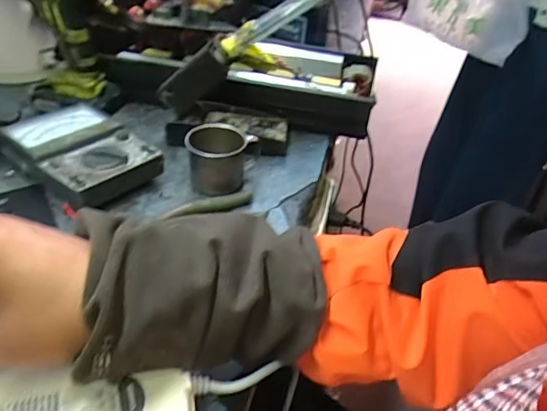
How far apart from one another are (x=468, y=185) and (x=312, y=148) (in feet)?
2.78

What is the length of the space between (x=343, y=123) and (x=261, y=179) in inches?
6.29

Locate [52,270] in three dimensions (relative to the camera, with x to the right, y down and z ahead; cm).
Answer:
(-11.5, 3.4, 24.4)

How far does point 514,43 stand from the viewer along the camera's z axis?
1.00 m

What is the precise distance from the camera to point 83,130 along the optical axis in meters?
0.56

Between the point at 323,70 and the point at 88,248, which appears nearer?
the point at 88,248

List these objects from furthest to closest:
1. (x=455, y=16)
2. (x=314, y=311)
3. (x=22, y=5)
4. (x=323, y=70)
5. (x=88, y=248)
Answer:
(x=455, y=16) → (x=323, y=70) → (x=22, y=5) → (x=314, y=311) → (x=88, y=248)

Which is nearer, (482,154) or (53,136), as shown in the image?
(53,136)

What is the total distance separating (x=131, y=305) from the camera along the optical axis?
0.25 m

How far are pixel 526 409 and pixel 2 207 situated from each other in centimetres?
53.1

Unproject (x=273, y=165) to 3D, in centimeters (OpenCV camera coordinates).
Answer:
(0.0, -5.3, 60.4)

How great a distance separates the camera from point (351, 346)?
299 mm

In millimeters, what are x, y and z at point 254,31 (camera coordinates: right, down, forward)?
(-25, -221, 583)

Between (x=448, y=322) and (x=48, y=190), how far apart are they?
1.441 ft

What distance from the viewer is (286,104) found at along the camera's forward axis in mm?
663

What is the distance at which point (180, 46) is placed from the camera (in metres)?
0.76

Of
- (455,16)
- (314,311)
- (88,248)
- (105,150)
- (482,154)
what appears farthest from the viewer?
(482,154)

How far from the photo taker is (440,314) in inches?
12.34

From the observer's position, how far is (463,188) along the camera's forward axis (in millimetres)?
1333

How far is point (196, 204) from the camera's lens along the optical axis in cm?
51.1

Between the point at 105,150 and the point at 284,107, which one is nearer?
the point at 105,150

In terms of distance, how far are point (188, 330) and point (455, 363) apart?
0.18m

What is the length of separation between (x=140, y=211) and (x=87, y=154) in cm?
8.6
